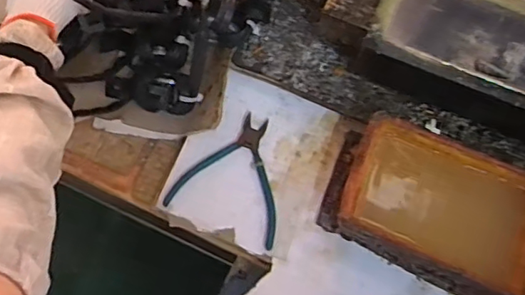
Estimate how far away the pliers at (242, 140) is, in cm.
62.3
